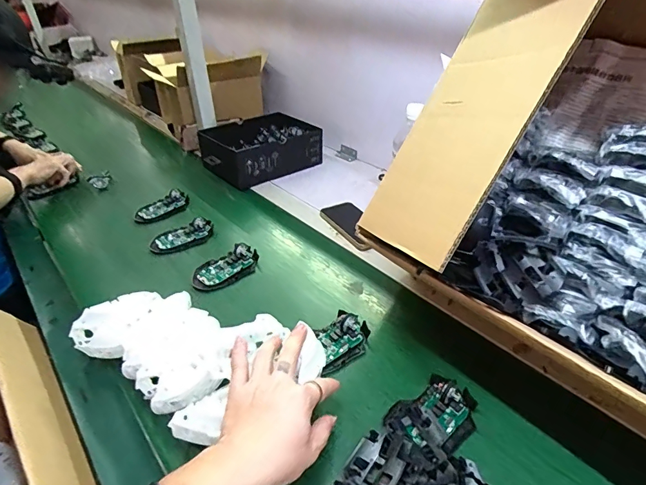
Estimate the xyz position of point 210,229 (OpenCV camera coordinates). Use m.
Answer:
(-0.209, -0.025, 0.777)

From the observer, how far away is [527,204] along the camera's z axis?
0.459 meters

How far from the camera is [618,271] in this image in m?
0.394

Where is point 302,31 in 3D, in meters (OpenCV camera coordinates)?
(-0.053, -0.536, 1.063)

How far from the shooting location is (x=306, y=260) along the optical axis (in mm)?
701

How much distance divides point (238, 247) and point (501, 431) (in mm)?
459

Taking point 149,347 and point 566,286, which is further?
point 149,347

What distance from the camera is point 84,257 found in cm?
76.6

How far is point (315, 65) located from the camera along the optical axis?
1107 mm

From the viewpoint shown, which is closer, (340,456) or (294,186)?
(340,456)

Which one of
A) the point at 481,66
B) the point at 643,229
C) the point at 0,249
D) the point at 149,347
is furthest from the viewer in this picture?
the point at 0,249

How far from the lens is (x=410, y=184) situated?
0.465 m

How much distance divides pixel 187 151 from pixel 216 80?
208 mm

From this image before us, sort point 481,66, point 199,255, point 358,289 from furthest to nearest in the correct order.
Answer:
point 199,255 > point 358,289 > point 481,66

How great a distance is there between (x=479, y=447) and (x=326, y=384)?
17.0 centimetres

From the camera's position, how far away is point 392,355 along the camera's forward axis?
54.1cm

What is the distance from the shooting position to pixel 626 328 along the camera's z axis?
36.9 centimetres

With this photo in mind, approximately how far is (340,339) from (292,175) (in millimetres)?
512

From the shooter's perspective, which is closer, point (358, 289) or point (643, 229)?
point (643, 229)

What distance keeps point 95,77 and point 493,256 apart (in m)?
1.770

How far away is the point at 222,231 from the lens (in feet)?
2.526

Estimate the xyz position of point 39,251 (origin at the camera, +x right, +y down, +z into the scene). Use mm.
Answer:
(-517, 17, 763)

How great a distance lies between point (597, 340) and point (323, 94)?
92.6 cm
